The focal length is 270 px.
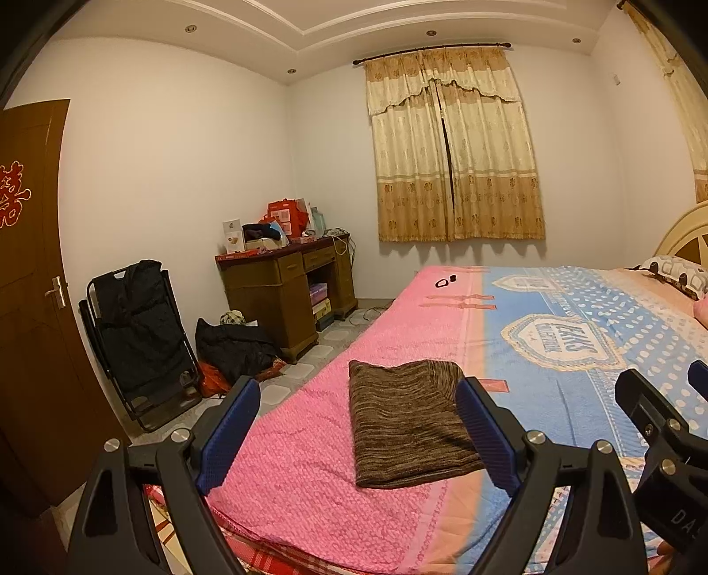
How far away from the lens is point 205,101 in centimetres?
138.0

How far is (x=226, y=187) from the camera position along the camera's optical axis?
1.73 m

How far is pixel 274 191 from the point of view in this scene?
219.9 cm

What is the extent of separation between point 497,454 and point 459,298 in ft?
2.94

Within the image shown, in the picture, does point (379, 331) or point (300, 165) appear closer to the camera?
point (379, 331)

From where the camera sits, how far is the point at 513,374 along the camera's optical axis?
44.8cm

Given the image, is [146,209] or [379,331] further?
[146,209]

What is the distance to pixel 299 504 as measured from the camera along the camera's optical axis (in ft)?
0.84

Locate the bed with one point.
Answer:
[309,442]

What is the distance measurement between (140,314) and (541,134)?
305.2 centimetres

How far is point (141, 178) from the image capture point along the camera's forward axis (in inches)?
43.13

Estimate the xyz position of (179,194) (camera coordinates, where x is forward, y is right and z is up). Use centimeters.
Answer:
(136.8, -113.0, 70.4)

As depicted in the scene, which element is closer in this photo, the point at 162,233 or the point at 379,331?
the point at 379,331

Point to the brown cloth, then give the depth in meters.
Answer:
(406, 420), 0.354 meters

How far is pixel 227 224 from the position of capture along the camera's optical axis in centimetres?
162.5

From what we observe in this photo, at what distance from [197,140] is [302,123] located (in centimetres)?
124.4

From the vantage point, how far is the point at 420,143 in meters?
1.96

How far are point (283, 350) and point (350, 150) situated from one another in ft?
6.06

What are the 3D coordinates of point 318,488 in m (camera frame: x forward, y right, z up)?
(0.279, -0.047, -0.228)
